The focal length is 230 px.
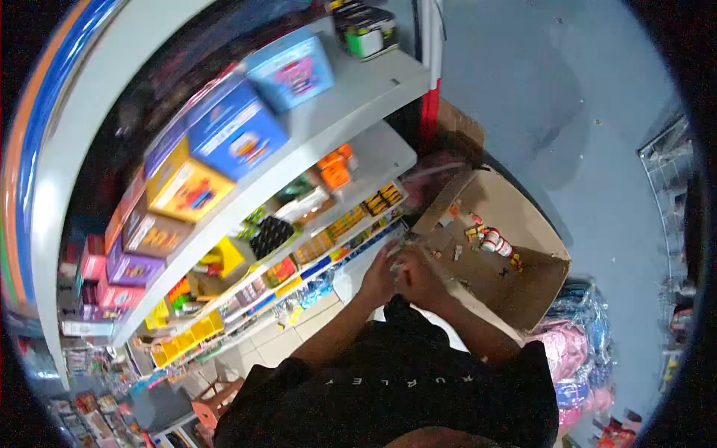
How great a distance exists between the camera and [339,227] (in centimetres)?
76.7

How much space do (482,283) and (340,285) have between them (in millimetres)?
766

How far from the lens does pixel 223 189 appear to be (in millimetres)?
236

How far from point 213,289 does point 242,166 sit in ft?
1.19

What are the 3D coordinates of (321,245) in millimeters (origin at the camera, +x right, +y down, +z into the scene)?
(-100, 58, 781)

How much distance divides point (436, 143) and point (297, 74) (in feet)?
2.60

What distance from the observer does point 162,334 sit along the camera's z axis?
0.46 m

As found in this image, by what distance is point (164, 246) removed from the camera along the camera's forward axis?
0.744 feet

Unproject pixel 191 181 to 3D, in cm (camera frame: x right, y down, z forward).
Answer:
(-16.7, -4.9, 19.5)

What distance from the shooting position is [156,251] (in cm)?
22.0

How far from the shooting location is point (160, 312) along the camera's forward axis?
1.353ft

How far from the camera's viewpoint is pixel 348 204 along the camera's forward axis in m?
0.51

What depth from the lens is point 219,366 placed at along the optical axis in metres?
1.47

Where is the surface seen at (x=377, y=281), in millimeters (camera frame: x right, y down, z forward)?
(53, 110, 459)

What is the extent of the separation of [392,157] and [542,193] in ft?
1.90

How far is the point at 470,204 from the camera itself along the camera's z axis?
2.914 feet
